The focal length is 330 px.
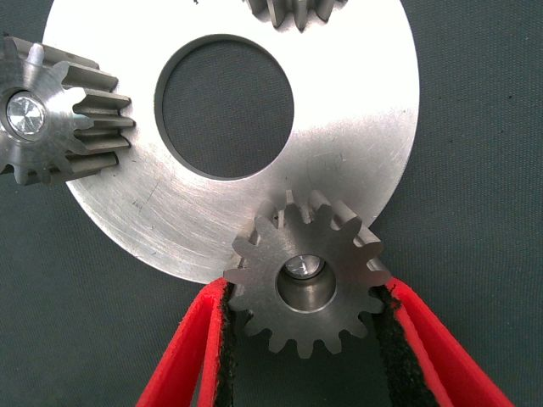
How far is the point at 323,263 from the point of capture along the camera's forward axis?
93 millimetres

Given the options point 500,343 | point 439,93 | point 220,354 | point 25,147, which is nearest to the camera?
point 220,354

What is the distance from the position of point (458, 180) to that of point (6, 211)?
181 millimetres

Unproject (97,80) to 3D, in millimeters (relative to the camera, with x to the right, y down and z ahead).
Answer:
(-57, -41, 104)

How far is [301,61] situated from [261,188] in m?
0.046

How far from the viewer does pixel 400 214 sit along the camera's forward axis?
12.5 cm

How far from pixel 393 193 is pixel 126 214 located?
0.334 feet

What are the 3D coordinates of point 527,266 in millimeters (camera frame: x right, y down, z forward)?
(100, 23, 128)

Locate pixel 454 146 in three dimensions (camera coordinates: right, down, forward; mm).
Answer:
(65, -23, 118)

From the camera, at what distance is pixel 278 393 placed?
0.149 meters

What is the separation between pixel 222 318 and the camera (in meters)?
0.077

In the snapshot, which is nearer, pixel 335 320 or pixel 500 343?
pixel 335 320

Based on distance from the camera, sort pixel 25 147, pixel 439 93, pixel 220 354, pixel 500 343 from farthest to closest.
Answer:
pixel 500 343 > pixel 439 93 > pixel 25 147 > pixel 220 354

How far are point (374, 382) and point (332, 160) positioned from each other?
0.101 metres

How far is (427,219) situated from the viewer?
0.411 ft

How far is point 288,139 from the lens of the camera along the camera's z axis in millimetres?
117

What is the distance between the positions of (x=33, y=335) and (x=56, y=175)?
0.323 feet

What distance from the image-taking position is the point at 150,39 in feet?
0.361

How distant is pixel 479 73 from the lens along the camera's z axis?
0.112 metres

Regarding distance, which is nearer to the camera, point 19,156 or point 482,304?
point 19,156

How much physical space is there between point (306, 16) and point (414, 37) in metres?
0.038

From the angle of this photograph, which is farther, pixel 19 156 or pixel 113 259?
pixel 113 259

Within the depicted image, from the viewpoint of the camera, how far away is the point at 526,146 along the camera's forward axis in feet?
0.384
